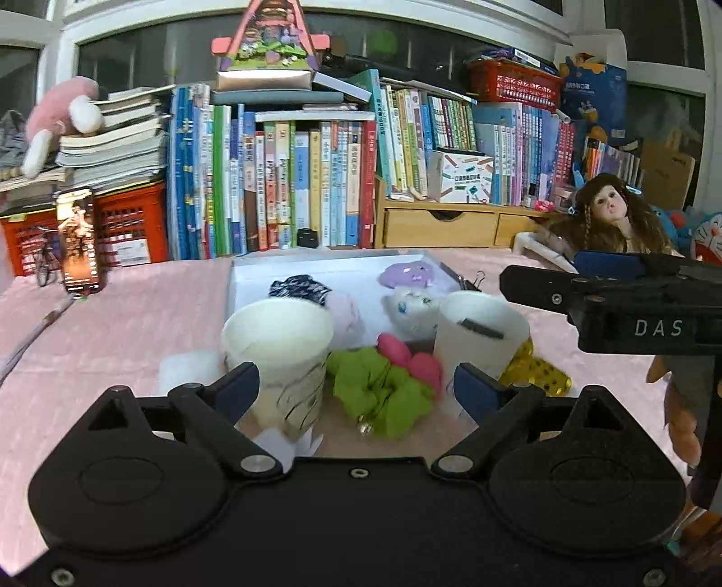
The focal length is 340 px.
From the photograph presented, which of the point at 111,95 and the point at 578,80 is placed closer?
the point at 111,95

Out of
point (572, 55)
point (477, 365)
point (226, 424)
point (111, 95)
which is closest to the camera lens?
point (226, 424)

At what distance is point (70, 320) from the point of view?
0.327 meters

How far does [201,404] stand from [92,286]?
1.580ft

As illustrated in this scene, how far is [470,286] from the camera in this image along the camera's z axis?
413 mm

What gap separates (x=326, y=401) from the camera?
27.3 centimetres

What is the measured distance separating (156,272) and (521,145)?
2.385 ft

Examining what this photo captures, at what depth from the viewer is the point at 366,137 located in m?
0.530

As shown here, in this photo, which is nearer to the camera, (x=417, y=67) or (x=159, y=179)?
(x=159, y=179)

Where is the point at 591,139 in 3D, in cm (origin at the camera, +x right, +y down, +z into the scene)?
(54.7, -34.0, 59.6)

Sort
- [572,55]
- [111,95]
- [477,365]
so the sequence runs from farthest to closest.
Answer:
1. [572,55]
2. [111,95]
3. [477,365]

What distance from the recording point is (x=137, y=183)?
40.3cm

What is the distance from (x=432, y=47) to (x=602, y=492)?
0.945m

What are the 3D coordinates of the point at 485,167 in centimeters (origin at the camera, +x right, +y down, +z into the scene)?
(24.7, -22.7, 59.5)

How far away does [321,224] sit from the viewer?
609mm

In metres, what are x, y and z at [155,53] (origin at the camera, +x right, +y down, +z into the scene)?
(-0.494, -0.563, 0.562)

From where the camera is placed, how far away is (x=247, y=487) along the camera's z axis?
5.3cm

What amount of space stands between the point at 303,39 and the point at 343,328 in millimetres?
524

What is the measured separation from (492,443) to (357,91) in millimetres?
569

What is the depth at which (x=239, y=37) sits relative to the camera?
0.454 meters

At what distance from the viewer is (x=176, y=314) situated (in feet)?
1.216

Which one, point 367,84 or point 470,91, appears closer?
point 367,84

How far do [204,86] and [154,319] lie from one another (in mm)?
352
